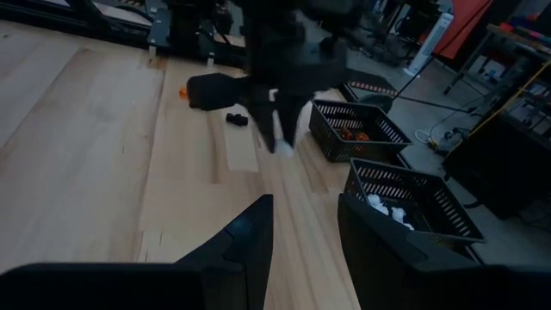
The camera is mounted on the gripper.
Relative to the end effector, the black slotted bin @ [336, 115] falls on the right.
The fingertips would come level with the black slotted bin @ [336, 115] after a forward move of 0.403 m.
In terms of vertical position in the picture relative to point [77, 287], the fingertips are further up.
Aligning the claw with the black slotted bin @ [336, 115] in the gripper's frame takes 0.093 m to the right and 0.054 m down.
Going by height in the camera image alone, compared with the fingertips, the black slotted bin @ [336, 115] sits higher.
